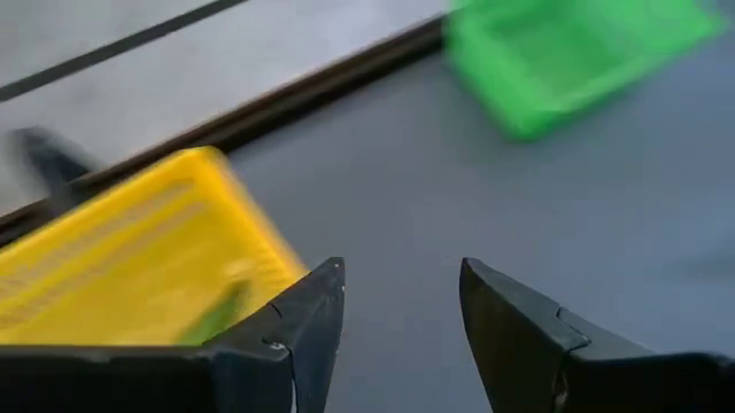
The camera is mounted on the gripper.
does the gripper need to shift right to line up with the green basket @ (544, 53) yes
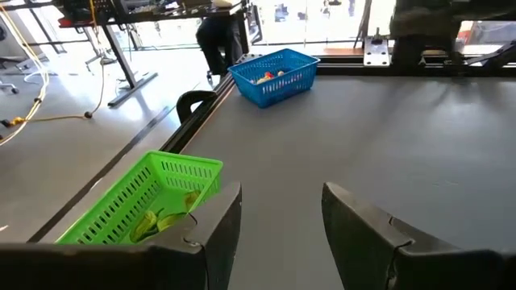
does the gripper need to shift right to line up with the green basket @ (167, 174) no
